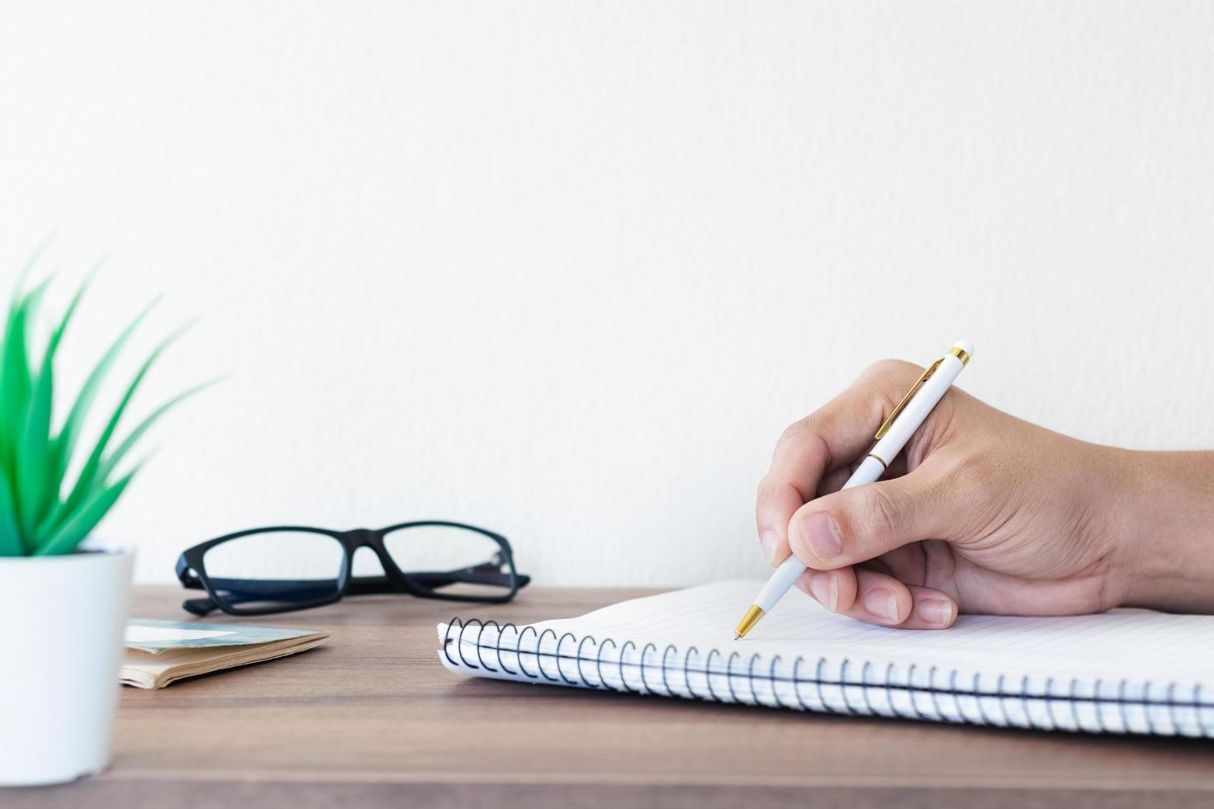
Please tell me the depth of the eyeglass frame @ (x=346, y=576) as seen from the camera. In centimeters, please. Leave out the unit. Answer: 55.0
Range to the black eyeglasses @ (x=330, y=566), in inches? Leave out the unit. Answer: 24.0
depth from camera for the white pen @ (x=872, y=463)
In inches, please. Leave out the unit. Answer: 18.2
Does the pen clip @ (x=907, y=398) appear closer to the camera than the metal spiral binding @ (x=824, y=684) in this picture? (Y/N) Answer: N
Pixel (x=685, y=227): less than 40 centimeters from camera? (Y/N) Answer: N
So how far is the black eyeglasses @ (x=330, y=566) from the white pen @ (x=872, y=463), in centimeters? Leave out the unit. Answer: 26.2
